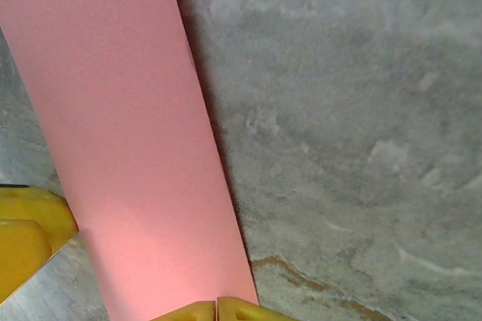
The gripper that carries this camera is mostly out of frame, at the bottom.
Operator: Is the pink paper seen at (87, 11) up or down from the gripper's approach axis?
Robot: Up.
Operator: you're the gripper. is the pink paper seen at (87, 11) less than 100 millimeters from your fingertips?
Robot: Yep.
